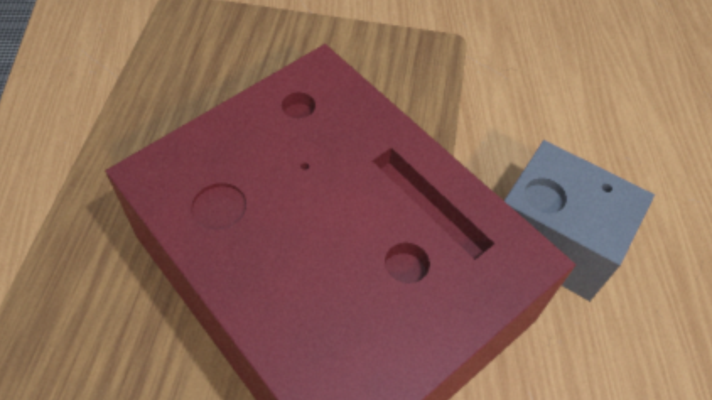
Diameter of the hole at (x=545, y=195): 2.1 centimetres
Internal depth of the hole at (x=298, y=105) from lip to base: 0.9 centimetres
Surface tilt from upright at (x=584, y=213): 90 degrees
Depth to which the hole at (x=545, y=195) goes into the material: 0.6 centimetres
